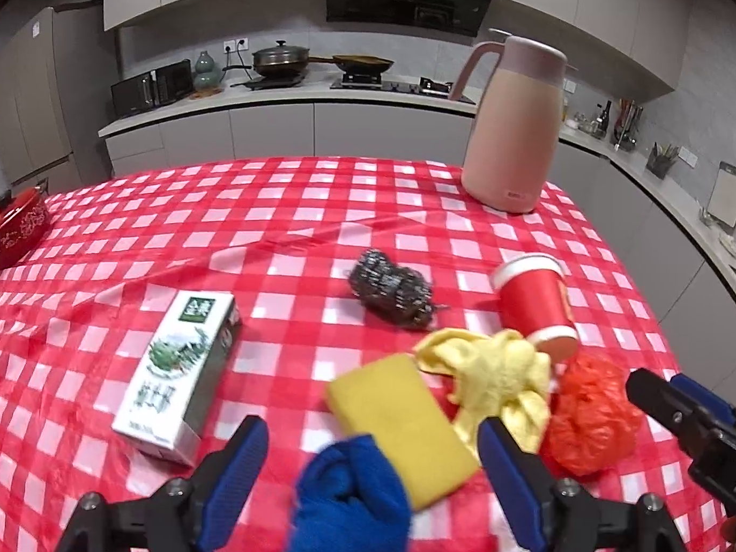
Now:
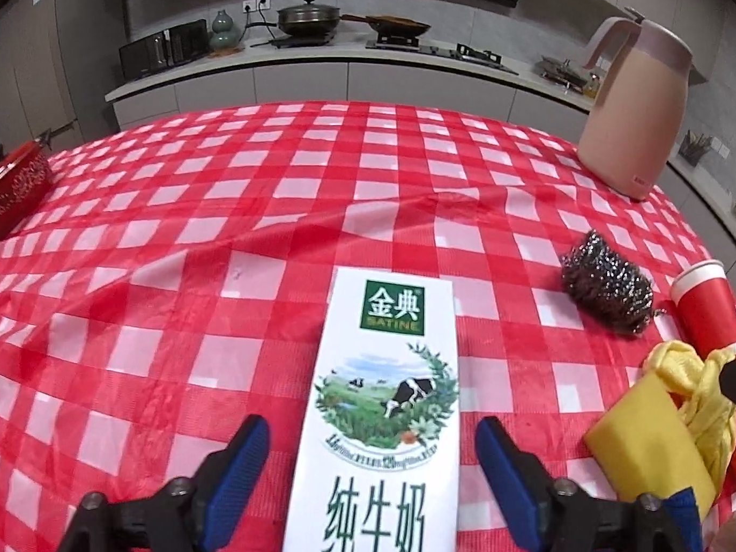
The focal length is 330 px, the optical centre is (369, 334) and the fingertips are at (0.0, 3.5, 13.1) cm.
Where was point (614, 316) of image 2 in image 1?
[393, 313]
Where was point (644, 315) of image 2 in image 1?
[418, 308]
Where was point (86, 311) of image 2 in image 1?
[69, 316]
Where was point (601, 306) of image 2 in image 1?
[380, 305]
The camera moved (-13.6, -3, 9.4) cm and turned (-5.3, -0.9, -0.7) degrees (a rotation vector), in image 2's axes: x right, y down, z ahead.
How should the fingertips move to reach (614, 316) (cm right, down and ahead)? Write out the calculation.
Match in image 1: (393, 313)
Lens distortion: too large to triangulate
Estimated depth ~ 16.9 cm
Right of the camera ~ 15.8 cm
Down from the camera ~ -1.2 cm
Offset = (right, down, depth) - fingertips = (15.8, -1.2, 16.9) - (0.0, 3.5, 13.1) = (15.8, -4.7, 3.8) cm
If I closed now, would that point be between the fingertips? no
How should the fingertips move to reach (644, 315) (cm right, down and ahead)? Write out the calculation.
Match in image 1: (418, 308)
Lens distortion: too large to triangulate
Estimated depth ~ 15.9 cm
Right of the camera ~ 18.0 cm
Down from the camera ~ -1.3 cm
Offset = (right, down, depth) - fingertips = (18.0, -1.3, 15.9) - (0.0, 3.5, 13.1) = (18.0, -4.8, 2.8) cm
If I closed now, would that point be between the fingertips? no
